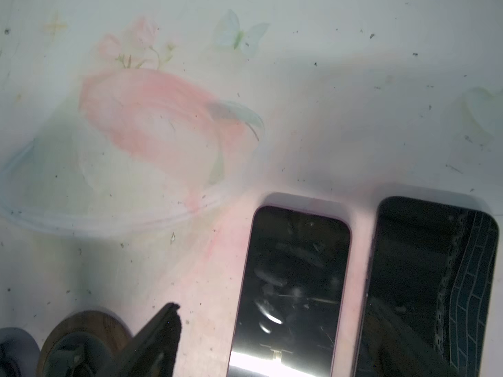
Query: Which side of the photo is the darker phone at (x=434, y=286) not on, right or left?
Result: left
Query: After a left-right flip of the picture, where would the pink-edged phone at (x=291, y=286) sit relative to the darker phone at (x=434, y=286): left or right?
Result: right
